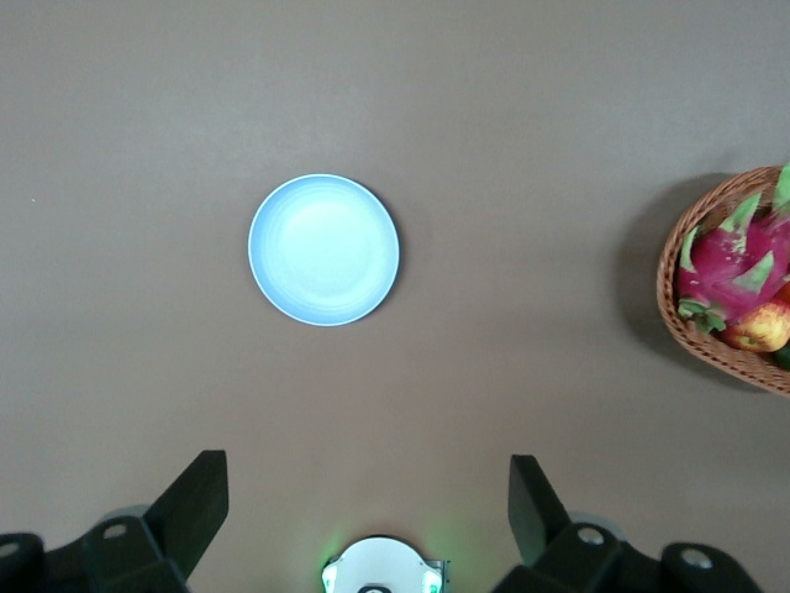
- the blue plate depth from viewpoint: 64.0 cm
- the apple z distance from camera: 55.2 cm
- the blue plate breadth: 20.1 cm
